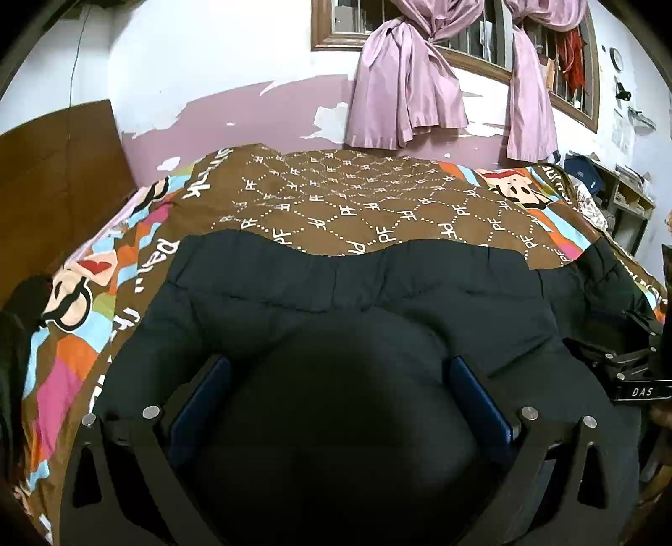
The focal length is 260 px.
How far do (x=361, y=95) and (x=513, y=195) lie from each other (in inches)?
25.20

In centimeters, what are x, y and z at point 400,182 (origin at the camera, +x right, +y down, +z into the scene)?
(15.9, -25.5, 60.2)

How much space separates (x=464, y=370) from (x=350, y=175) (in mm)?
689

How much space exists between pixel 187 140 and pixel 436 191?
94.6 cm

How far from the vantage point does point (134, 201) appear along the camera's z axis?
0.727m

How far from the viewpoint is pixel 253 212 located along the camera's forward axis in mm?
395

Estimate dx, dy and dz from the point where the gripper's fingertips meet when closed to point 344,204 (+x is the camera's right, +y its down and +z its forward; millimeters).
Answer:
(12, -169, 298)

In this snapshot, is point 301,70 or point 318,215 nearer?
point 318,215

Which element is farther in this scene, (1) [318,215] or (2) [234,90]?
(2) [234,90]

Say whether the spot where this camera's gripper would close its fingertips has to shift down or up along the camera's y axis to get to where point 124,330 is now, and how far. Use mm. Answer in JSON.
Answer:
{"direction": "down", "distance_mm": 25}

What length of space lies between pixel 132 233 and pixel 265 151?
1.378ft

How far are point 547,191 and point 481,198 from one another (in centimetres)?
70.4

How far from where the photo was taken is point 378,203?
46.3 cm

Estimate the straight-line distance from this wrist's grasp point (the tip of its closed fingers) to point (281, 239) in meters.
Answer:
0.230

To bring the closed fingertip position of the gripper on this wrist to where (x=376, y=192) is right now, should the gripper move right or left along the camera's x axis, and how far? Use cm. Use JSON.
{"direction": "right", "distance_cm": 8.9}

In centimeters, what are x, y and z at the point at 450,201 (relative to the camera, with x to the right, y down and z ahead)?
(20.9, -15.1, 42.8)

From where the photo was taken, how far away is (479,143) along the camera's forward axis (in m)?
0.900

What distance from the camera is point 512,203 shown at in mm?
417

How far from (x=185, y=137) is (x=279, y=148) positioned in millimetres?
402

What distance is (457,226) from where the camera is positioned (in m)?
0.384

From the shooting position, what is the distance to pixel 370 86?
71.6 cm

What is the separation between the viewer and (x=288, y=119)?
0.812 m

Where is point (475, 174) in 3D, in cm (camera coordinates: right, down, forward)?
(48.7, -38.6, 75.8)

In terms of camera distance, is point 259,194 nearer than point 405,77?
Yes

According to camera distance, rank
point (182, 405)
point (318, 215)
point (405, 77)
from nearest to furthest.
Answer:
point (182, 405)
point (318, 215)
point (405, 77)

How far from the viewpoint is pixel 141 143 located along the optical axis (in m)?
0.734

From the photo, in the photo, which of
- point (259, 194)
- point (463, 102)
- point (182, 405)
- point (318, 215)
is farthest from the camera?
point (463, 102)
